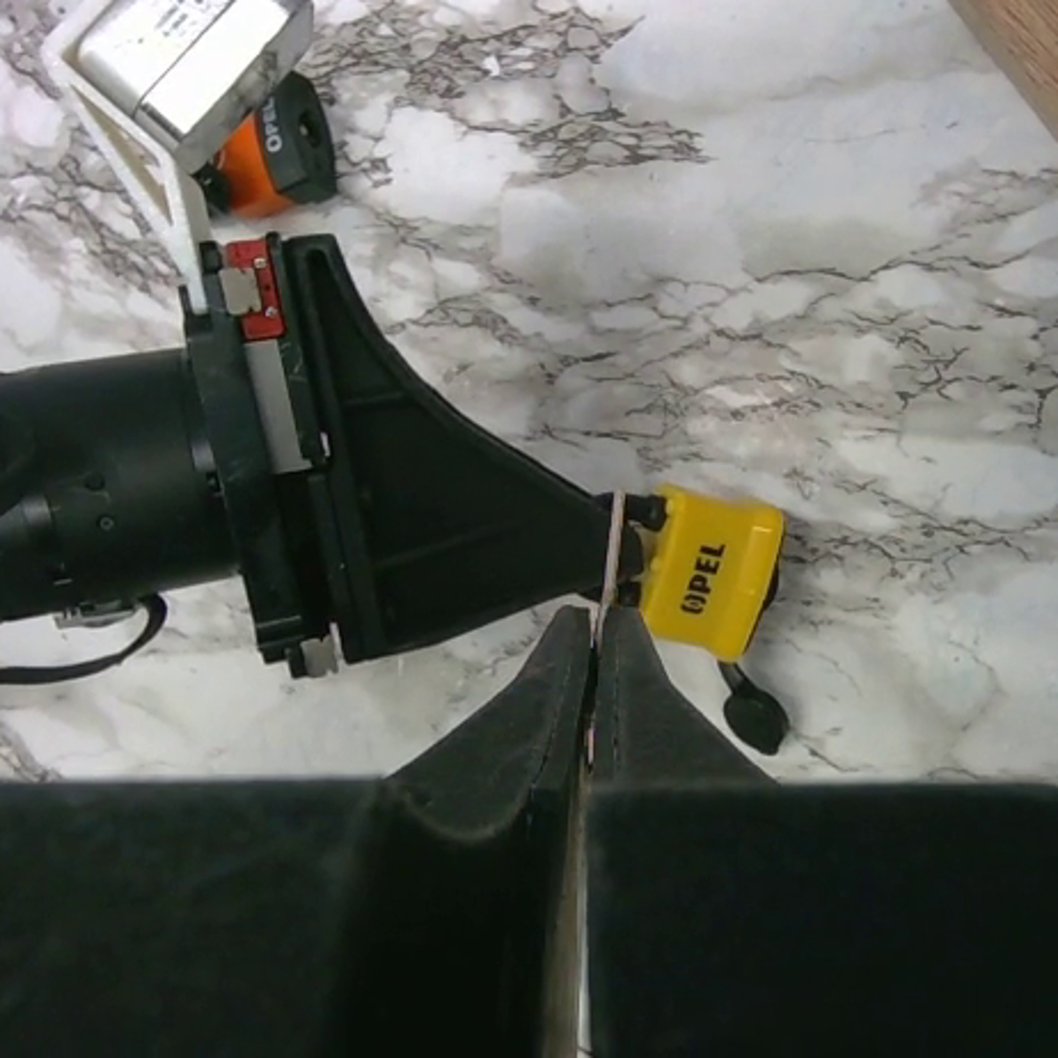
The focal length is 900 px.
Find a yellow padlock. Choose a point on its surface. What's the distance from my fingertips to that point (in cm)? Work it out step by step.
Where the fingertips would meet: at (603, 632), depth ≈ 14.9 cm
Yellow padlock: at (708, 582), depth ≈ 26.6 cm
Forward = object depth - fingertip depth = 26.6 - 14.9 = 11.7 cm
Right of the fingertips ≈ 2.6 cm
Down from the fingertips ≈ 0.1 cm
Distance = √(forward² + right² + down²) = √(11.7² + 2.6² + 0.1²) = 12.0 cm
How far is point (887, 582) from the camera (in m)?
0.29
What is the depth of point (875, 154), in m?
0.29
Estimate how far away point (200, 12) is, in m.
0.17
